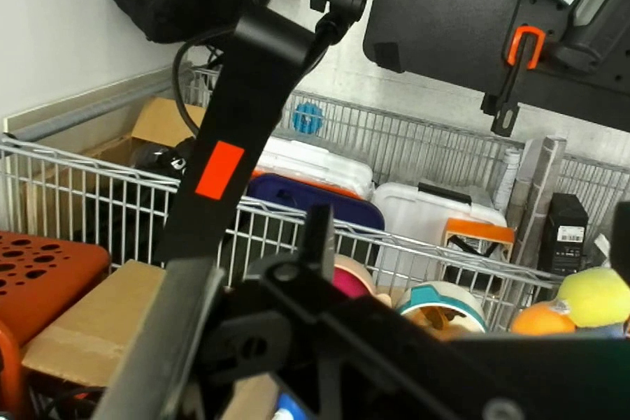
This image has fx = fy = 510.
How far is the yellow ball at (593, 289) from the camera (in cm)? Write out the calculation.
Real span ~ 6.4 cm
Edges: (590, 269), (601, 325)
Span in the image = sqrt((601 - 590)**2 + (325 - 269)**2) = 57 px
Distance = focal length * real span / span in the image = 510 * 6.4 / 57 = 57.3 cm
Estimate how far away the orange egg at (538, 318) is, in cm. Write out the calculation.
Real span ~ 6.2 cm
Edges: (514, 321), (566, 316)
Span in the image = sqrt((566 - 514)**2 + (321 - 316)**2) = 52 px
Distance = focal length * real span / span in the image = 510 * 6.2 / 52 = 60.8 cm
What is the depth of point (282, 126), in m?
1.391
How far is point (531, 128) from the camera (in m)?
1.330
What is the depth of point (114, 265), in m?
0.762
